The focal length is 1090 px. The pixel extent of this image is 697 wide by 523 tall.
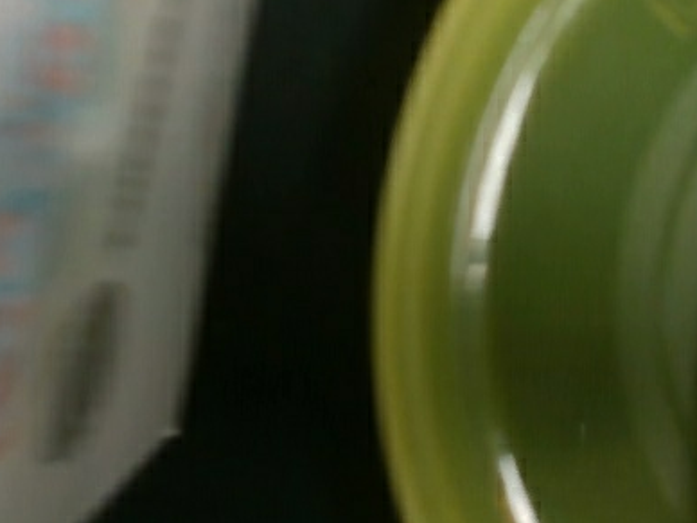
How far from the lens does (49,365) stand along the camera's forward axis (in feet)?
0.25

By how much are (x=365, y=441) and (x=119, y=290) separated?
0.249 feet

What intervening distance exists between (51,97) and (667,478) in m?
0.12

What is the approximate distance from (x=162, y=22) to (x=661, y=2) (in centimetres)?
9.5

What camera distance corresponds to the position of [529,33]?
0.16 m

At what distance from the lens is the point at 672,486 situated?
0.16 m

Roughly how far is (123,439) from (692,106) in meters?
0.10

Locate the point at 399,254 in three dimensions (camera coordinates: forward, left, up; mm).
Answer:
(143, -7, 1)

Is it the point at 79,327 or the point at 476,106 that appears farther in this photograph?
the point at 476,106

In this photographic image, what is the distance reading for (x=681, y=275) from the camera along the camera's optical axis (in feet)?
0.53

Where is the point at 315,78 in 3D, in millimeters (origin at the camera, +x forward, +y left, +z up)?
(162, 5, 27)

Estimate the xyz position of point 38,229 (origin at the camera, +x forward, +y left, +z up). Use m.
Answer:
(0.069, 0.020, 0.002)

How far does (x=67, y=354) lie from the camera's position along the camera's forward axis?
0.266 ft

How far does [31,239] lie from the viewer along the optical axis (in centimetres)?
6.9

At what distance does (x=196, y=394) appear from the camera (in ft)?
0.53

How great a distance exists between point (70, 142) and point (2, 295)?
0.01 metres

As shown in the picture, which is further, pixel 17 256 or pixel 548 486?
pixel 548 486

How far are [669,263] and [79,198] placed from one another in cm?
10.8

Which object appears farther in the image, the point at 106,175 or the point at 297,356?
the point at 297,356

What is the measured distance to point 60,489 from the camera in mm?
88

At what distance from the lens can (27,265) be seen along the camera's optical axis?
69 millimetres
